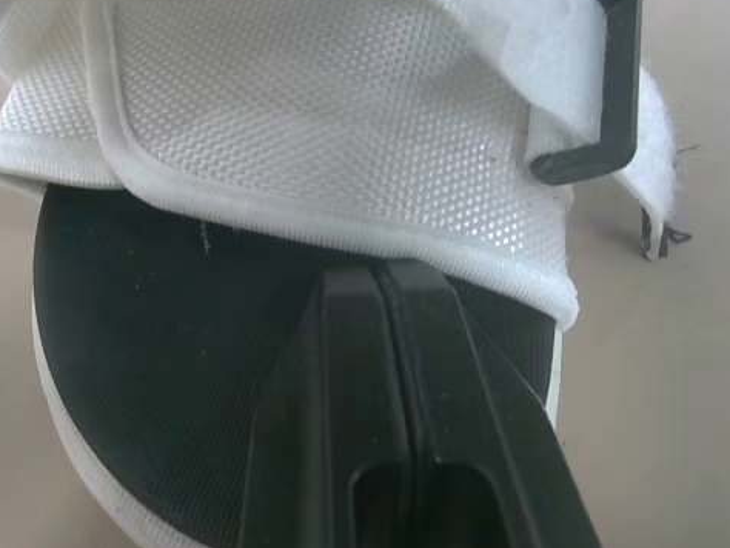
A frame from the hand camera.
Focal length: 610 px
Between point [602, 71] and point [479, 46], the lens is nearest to point [479, 46].
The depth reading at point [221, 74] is 9.5 cm.
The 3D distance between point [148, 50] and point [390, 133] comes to 4.2 cm.
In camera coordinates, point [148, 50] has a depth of 9.6 cm.
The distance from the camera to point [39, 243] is 10.8 cm.
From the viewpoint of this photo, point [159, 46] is 9.7 cm away.
